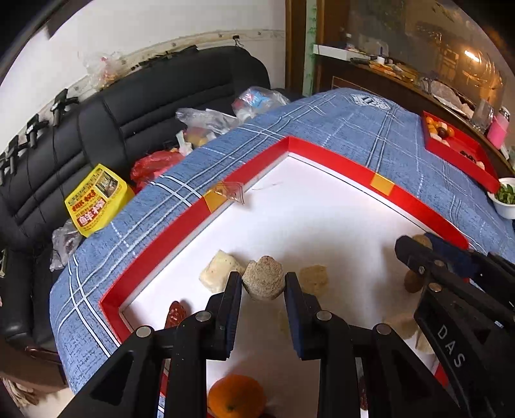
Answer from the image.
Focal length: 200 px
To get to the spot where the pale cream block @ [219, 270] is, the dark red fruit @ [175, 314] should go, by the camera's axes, 3.1cm right, 3.2cm up and 0.6cm forward.
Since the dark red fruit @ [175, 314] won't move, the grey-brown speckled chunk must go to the left in the image to meet it.
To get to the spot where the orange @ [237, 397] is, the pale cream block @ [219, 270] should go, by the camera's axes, 1.4cm right, 6.2cm down and 4.8cm back.
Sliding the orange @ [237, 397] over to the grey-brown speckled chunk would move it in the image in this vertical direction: up.
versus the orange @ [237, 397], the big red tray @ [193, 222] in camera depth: farther
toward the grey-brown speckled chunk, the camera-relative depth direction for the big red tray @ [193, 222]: closer
